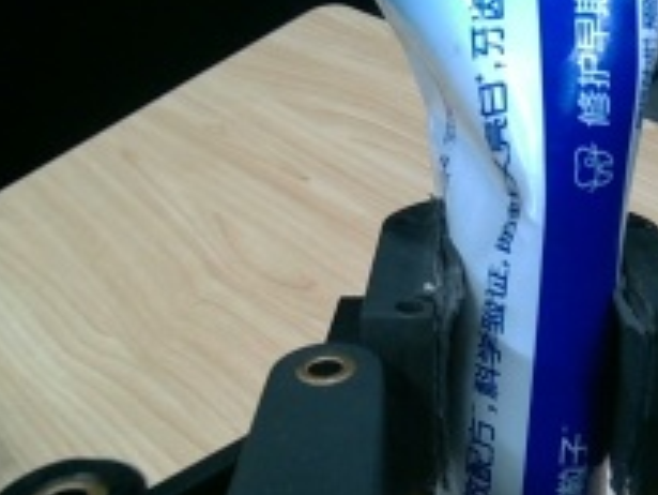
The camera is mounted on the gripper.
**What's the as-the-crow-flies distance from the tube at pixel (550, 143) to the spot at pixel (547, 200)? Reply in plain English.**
It comes to 0.6cm.

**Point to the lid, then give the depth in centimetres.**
This photo doesn't show any lid.

